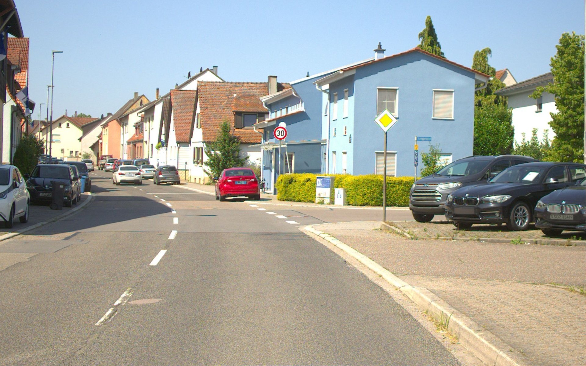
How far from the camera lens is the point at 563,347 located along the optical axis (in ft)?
26.6

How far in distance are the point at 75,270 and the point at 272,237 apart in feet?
24.5

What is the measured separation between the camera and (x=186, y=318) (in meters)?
10.3

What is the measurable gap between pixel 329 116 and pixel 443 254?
38.7m

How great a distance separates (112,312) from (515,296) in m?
4.23

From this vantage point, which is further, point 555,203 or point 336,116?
point 336,116

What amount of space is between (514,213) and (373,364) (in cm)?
1386

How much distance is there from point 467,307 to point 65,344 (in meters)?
3.90

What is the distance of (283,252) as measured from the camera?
18107 millimetres

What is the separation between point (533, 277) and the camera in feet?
44.9

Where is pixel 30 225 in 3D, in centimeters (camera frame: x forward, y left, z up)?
(2509, 626, -110)

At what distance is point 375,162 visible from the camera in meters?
45.5

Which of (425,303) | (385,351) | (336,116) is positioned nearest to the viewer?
(385,351)

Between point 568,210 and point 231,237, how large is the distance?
22.9 ft

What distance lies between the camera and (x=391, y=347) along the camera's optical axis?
8.80 metres

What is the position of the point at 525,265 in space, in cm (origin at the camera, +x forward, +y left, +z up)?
(1521, -340, -125)

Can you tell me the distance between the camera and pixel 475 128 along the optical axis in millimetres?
46032

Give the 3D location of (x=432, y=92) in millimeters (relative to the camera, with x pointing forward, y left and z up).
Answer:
(45694, -6202, 3770)

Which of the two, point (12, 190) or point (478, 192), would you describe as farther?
point (12, 190)

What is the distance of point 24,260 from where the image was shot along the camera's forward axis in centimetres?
1655

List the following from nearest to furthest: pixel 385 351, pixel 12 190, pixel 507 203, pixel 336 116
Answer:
pixel 385 351, pixel 507 203, pixel 12 190, pixel 336 116

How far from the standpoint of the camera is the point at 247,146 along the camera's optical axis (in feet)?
252
